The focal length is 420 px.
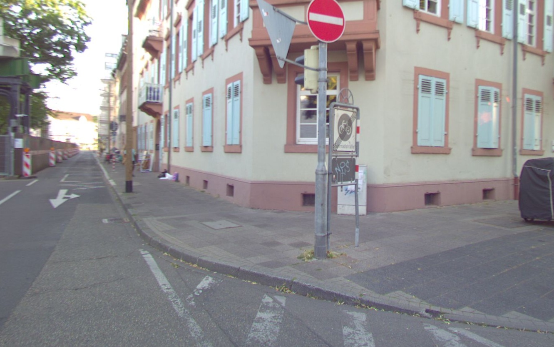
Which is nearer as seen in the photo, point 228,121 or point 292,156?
point 292,156

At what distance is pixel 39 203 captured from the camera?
11.6m

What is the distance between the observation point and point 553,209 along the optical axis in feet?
24.7

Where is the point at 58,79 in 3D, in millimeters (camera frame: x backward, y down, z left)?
(-45280, -10086, 24081)

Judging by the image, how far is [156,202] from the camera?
37.6ft

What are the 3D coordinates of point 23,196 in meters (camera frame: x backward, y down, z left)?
(-13.17, 0.69, 8.00)

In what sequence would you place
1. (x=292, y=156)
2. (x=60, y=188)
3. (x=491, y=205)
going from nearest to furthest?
1. (x=292, y=156)
2. (x=491, y=205)
3. (x=60, y=188)

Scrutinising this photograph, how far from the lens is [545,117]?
13.0 m

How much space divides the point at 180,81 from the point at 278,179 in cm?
958

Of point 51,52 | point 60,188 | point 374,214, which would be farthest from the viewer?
point 51,52

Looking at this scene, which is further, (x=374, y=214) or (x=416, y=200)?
(x=416, y=200)

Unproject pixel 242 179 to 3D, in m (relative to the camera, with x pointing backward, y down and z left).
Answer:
(-10.24, 0.15, 0.85)

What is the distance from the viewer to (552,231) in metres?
7.42

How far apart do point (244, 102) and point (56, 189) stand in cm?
949

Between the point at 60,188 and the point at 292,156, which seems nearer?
the point at 292,156

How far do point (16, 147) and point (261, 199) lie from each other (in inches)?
626

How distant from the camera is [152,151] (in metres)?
25.0

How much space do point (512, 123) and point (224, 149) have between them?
826 centimetres

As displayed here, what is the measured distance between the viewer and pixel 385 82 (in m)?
8.79

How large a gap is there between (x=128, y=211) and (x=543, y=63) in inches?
506

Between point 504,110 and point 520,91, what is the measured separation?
1.00 meters

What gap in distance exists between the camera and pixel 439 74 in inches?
386

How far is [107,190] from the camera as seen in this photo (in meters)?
15.7
